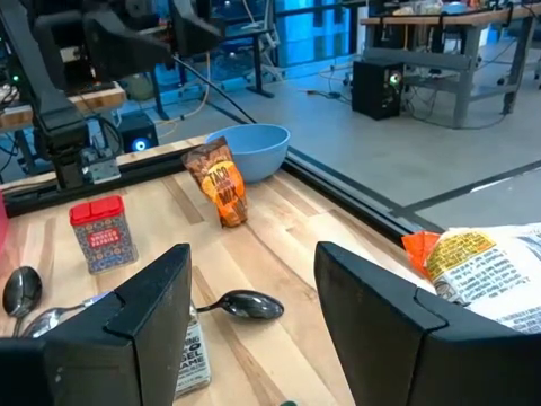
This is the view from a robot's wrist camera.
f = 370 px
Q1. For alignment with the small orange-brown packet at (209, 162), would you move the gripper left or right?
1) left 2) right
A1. 1

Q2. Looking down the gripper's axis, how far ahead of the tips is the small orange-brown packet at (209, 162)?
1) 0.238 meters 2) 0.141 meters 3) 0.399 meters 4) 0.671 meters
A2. 3

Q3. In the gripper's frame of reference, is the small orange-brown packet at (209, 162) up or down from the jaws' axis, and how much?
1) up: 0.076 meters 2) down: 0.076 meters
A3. 2

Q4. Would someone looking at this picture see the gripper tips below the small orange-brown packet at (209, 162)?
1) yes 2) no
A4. 1

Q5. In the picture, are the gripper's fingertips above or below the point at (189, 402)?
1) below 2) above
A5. 2

